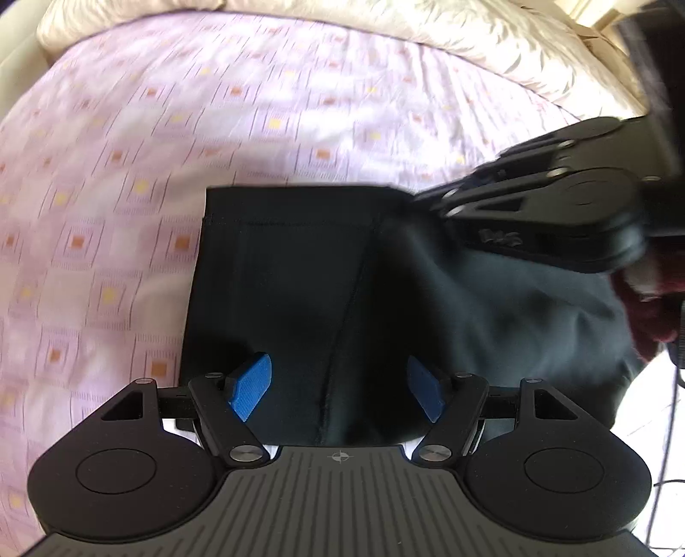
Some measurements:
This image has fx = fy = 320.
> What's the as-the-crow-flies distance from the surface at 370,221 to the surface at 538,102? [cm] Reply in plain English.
The straight-line distance between the surface at 370,221 and the surface at 538,102 is 48.3 cm.
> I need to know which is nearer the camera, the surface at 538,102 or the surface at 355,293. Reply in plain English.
Comparing how far the surface at 538,102 and the surface at 355,293 are from the camera, the nearer is the surface at 355,293.
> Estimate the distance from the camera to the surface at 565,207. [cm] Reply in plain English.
From the viewpoint of this photo, the surface at 565,207 is 8.6 cm away.
